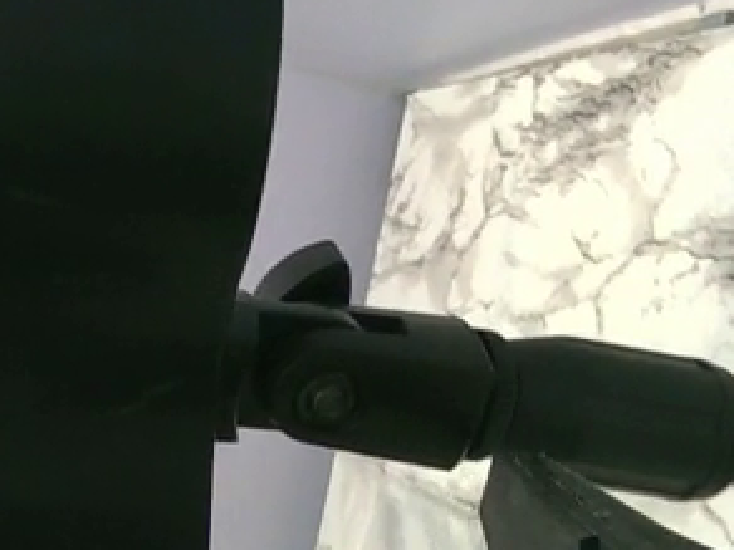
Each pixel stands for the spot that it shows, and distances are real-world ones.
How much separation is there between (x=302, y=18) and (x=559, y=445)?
0.421m

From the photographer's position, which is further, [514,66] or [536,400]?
[514,66]

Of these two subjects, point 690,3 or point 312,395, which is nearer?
point 312,395

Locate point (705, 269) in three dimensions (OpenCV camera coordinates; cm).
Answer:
(11.6, -0.1, 35.7)

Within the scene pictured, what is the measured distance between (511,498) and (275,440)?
23.51 inches

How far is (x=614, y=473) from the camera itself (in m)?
0.170

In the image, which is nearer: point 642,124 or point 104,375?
point 104,375

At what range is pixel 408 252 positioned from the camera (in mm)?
625

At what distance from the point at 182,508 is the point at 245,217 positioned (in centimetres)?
3.9

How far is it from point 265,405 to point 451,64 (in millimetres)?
478

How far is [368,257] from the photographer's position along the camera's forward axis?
0.732m

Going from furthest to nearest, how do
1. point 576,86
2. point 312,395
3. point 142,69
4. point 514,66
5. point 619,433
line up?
point 514,66 → point 576,86 → point 619,433 → point 312,395 → point 142,69

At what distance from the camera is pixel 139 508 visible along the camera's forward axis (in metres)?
0.123

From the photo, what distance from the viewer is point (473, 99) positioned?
0.575 m

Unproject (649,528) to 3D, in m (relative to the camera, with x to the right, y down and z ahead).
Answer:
(0.030, 0.028, 0.108)

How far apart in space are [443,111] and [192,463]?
51.0 centimetres

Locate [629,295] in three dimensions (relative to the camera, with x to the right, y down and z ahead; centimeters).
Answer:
(10.0, 0.9, 39.5)

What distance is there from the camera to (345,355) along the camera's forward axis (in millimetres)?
149

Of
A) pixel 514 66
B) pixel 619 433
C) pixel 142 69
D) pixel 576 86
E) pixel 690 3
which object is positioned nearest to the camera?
pixel 142 69

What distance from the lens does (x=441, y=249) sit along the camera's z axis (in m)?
0.578

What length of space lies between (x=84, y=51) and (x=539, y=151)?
398 millimetres

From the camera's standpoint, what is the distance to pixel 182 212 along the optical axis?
11.4 cm

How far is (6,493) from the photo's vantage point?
0.390 feet
